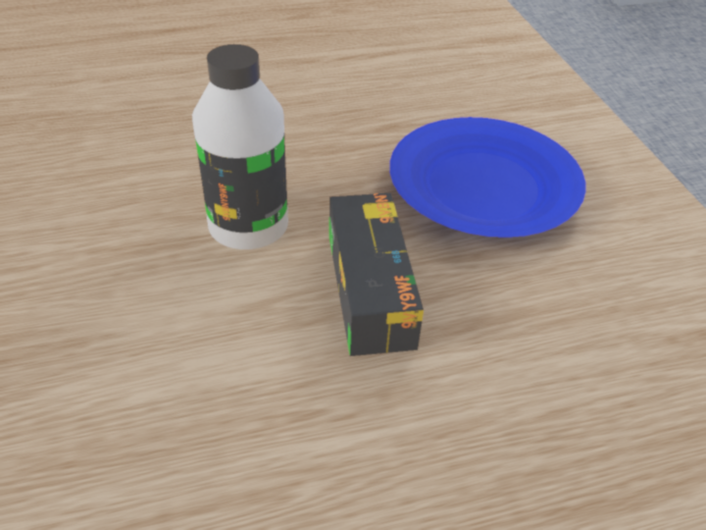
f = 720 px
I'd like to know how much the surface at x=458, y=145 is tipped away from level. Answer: 29°.
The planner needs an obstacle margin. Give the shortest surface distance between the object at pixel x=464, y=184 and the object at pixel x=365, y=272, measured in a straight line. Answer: 0.8 in.
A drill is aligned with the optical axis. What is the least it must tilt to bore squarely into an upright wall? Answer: 45°.
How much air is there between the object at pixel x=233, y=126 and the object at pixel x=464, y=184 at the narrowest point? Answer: 3.0 in.
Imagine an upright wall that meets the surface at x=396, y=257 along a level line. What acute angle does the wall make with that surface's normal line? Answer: 0°.
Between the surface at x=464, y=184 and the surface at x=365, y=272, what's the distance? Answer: 6.0 in.
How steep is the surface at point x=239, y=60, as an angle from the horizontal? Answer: 0°.
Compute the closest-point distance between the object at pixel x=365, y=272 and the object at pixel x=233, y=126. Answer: 1.2 in.
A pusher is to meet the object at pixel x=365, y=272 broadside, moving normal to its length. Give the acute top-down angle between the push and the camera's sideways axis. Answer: 10°.
